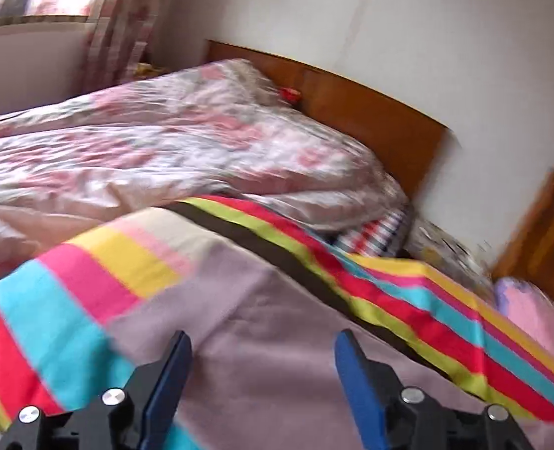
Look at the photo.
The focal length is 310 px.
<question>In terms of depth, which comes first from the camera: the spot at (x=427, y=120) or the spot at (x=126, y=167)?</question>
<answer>the spot at (x=126, y=167)</answer>
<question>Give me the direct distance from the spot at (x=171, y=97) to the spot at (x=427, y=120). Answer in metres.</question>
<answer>roughly 1.24 m</answer>
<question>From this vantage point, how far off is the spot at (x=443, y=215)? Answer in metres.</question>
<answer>roughly 1.49 m</answer>
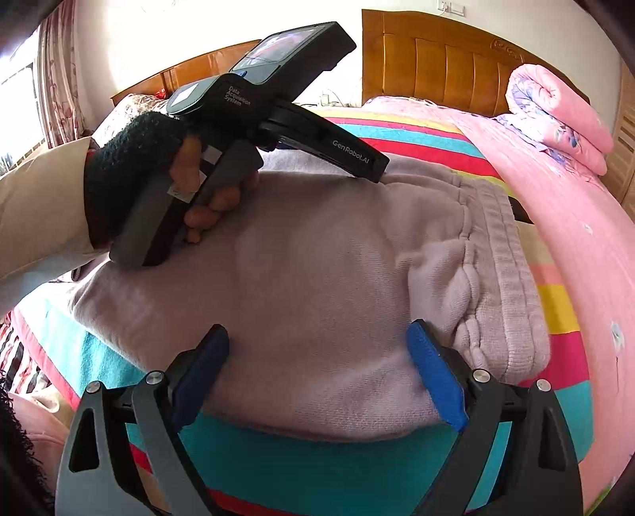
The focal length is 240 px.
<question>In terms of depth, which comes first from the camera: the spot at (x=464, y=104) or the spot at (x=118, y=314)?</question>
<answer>the spot at (x=118, y=314)</answer>
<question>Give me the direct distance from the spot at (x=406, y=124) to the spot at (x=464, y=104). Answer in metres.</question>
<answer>roughly 1.12 m</answer>
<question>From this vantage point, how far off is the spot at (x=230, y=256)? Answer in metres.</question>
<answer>roughly 0.15 m</answer>
